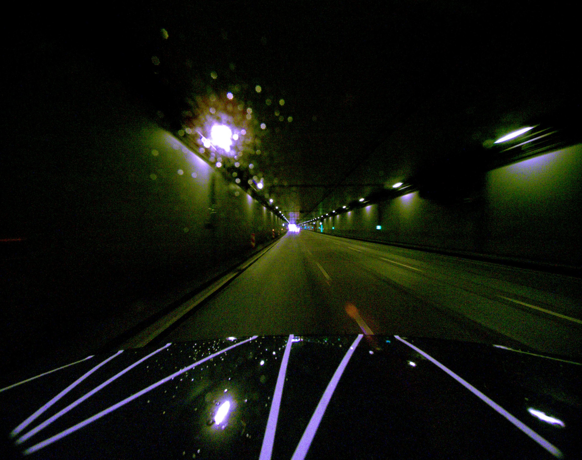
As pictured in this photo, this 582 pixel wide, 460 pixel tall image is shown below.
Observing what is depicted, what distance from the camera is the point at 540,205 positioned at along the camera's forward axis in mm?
7497

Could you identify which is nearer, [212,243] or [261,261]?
[212,243]

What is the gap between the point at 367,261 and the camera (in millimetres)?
9953

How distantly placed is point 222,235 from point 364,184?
11674 millimetres

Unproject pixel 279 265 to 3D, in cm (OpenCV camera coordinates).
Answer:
(-61, 156, 970)

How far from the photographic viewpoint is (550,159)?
721cm

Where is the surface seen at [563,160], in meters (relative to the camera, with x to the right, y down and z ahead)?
(9.09, -2.41, 6.85)

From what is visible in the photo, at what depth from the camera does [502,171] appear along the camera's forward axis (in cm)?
887

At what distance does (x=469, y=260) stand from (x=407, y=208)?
26.3 feet

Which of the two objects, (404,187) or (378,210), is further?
(378,210)

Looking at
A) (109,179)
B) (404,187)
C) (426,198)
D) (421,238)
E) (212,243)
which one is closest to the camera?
(109,179)

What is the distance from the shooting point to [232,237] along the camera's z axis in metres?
11.3

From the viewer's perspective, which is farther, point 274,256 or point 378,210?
point 378,210

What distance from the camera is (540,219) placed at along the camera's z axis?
7.50m

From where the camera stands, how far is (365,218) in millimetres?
26071

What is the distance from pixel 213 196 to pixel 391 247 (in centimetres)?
1346

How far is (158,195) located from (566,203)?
12.6m

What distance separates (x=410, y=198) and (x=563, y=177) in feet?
29.5

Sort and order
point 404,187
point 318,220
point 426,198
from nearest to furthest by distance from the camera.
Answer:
point 426,198
point 404,187
point 318,220

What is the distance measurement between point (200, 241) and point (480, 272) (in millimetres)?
10186

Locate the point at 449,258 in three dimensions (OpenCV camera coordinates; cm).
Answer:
(782, 130, 1018)

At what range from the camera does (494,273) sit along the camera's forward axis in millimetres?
6967

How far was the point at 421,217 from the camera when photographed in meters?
14.6
